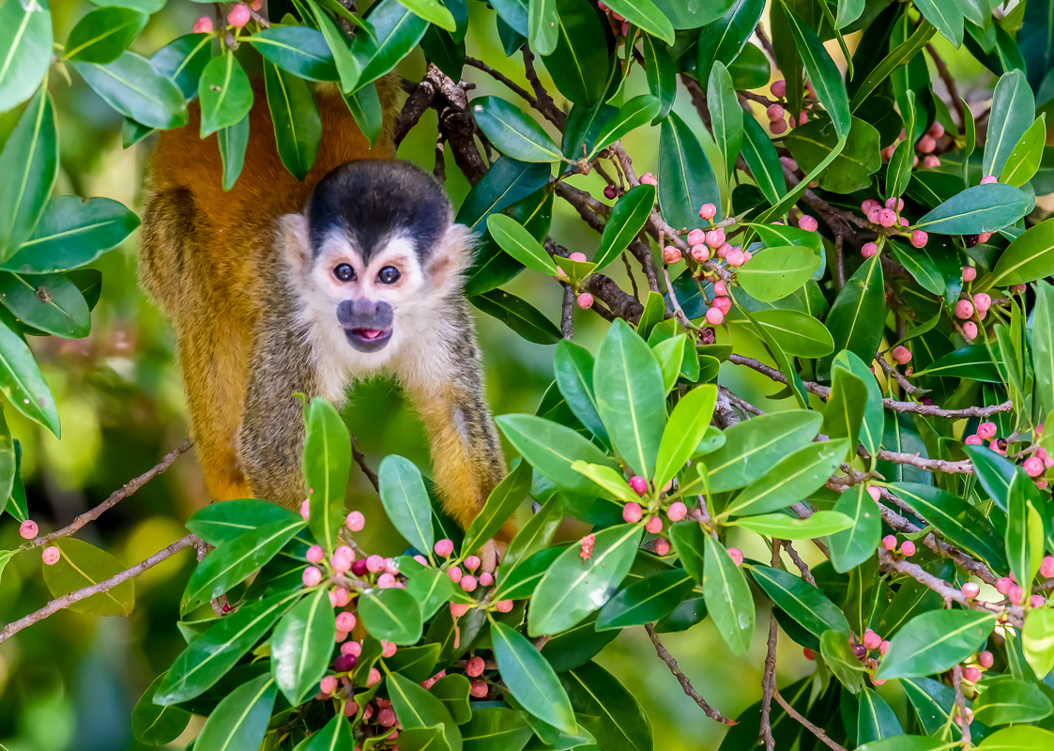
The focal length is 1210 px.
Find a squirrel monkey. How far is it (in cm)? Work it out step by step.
Pixel: (314, 301)
Edges: (190, 115), (469, 520)
Span in the image = sqrt((469 - 190)^2 + (520 - 115)^2) = 492 px
True span: about 16.7 cm
Depth = focal length * true span / span in the image = 1210 * 16.7 / 492 = 41.1 cm
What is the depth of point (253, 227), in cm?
41.3
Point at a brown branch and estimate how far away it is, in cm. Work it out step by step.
Pixel: (114, 496)
Edges: (32, 546), (190, 445)
Span in the image = sqrt((190 - 32)^2 + (546 - 445)^2) = 188 px
True span: about 5.5 cm
Depth = focal length * true span / span in the image = 1210 * 5.5 / 188 = 35.4 cm
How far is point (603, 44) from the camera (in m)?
0.32
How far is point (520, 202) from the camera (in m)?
0.35
